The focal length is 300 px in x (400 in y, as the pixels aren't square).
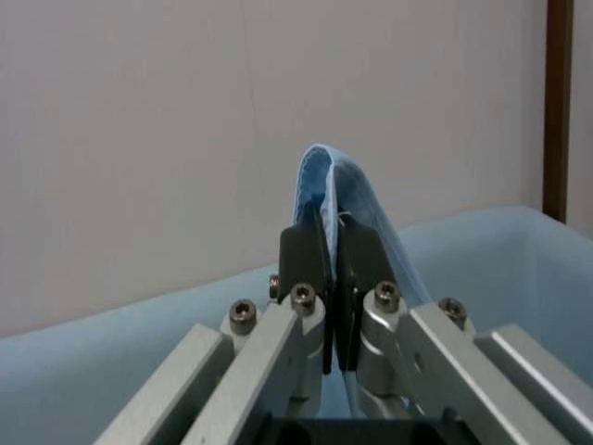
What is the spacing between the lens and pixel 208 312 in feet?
1.732

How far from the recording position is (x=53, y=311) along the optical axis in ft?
1.713

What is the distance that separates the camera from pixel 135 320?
51.4 centimetres

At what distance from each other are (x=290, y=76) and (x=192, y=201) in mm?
254

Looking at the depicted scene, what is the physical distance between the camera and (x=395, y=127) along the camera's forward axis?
2.089ft

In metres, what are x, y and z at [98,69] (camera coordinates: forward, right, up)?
(0.481, -0.315, 0.187)

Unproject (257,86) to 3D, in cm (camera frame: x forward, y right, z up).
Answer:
(55.5, -6.7, 19.0)

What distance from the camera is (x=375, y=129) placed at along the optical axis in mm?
626

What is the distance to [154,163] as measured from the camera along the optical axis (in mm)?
520

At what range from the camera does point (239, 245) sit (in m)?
0.576

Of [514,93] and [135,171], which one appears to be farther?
[514,93]

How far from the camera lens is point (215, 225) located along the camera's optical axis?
0.561 m

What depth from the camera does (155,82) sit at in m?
0.506

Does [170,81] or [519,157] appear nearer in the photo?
[170,81]

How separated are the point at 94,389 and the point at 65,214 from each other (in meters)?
0.220

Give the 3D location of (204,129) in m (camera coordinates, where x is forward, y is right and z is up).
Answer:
(0.537, -0.160, 0.127)

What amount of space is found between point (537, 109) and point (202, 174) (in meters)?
0.799

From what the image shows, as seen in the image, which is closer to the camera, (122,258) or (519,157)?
(122,258)

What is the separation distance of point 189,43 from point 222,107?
9.5 cm

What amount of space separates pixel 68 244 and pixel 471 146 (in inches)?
32.58

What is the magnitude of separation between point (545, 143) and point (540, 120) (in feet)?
0.145
